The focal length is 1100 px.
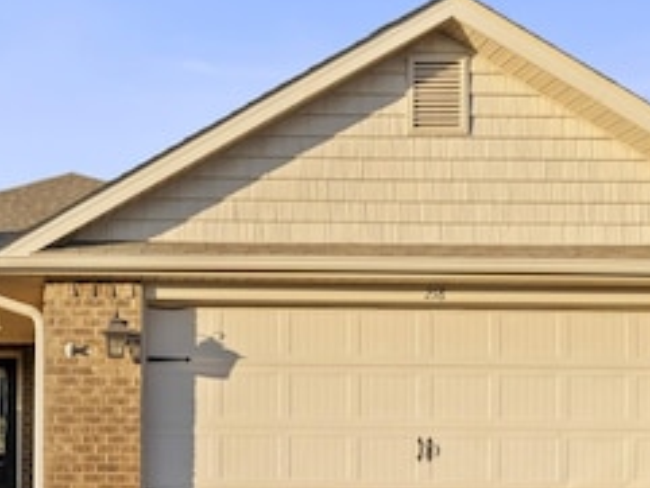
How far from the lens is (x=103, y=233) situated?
9.44 m

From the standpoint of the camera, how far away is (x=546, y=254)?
10023mm

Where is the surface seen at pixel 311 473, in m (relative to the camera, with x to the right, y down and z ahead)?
(-0.12, 1.99, 9.57)

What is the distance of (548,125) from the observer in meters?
10.5

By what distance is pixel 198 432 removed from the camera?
940 centimetres

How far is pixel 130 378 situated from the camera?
9157mm

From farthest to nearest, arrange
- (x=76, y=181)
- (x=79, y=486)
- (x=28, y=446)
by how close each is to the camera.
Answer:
(x=76, y=181)
(x=28, y=446)
(x=79, y=486)

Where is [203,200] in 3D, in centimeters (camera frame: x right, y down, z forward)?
(-106, -38, 967)

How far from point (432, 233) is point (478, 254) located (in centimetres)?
46

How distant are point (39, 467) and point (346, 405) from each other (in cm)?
275

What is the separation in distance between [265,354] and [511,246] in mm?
2356

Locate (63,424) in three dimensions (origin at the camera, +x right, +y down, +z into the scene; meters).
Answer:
(-2.19, 1.52, 9.02)

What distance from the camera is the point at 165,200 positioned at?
958 cm

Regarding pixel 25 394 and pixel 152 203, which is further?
pixel 25 394

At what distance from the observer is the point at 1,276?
9.27 m

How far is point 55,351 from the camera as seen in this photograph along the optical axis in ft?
29.8

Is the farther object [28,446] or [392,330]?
[28,446]

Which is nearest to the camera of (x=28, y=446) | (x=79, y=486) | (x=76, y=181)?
(x=79, y=486)

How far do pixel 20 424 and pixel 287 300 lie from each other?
258 inches

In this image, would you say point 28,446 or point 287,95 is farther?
point 28,446

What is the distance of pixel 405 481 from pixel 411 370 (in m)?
0.96

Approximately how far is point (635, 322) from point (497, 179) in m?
1.74

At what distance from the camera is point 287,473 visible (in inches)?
375
